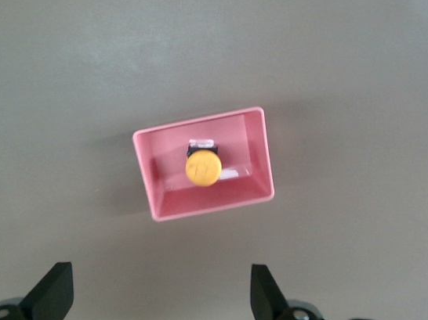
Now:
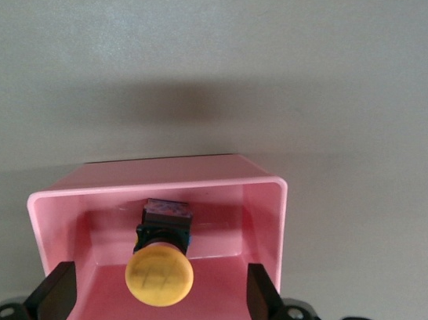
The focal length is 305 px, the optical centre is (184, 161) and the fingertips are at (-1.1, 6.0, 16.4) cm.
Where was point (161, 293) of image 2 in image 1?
[205, 176]
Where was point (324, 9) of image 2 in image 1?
[275, 17]
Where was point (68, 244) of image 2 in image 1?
[151, 173]
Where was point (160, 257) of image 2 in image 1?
[202, 155]
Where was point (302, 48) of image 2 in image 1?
[267, 41]
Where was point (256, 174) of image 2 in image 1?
[246, 109]
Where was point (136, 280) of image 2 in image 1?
[191, 170]
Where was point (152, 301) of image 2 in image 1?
[201, 182]
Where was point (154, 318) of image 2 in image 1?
[203, 206]
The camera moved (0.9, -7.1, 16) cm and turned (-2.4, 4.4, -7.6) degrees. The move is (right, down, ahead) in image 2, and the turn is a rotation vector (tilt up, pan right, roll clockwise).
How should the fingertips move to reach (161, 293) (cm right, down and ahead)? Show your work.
Same point in image 1: (205, 176)
Lens distortion: small
Corrected for the turn = (205, 176) rotated by (2.4, -4.4, 7.6) degrees = (180, 164)
Parallax in y = 164 − 293 = -129 px
Pixels from centre = 164 − 161 = 3 px
Depth = (focal length × move down − pixels from centre × move ahead) ÷ parallax = (305 × (-7.1) − 3 × 16) ÷ (-129) = (-2165.5 − 48) ÷ (-129) = -2213.5 ÷ (-129) = 17.2 cm
Right of the camera = (x − centre x) × depth ÷ focal length = (161 − 184) × 17.2 ÷ 305 = -1.3 cm
Down from the camera = (y − centre y) × depth ÷ focal length = (293 − 161) × 17.2 ÷ 305 = 7.4 cm
Offset = (right, down, depth) − fingertips = (-1.3, 7.4, 17.2) − (-1.1, 6.0, 16.4) = (-0.2, 1.4, 0.8) cm
Would closing now pinch that exact spot? maybe
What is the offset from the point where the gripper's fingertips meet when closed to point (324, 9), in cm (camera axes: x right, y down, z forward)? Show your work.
Same point in image 1: (275, 17)
Lens distortion: small
Corrected for the turn = (275, 17) rotated by (2.4, -4.4, 7.6) degrees = (270, 16)
Parallax in x = 270 − 324 = -54 px
Pixels from centre = 270 − 184 = 86 px
Depth = (focal length × move right − pixels from centre × move ahead) ÷ parallax = (305 × 0.9 − 86 × 16) ÷ (-54) = (274.5 − 1376) ÷ (-54) = -1101.5 ÷ (-54) = 20.4 cm
Right of the camera ≈ 9.5 cm
Down from the camera ≈ -10.3 cm
Offset = (right, down, depth) − fingertips = (9.5, -10.3, 20.4) − (-1.1, 6.0, 16.4) = (10.6, -16.3, 4.0) cm
Would closing now pinch that exact spot? no
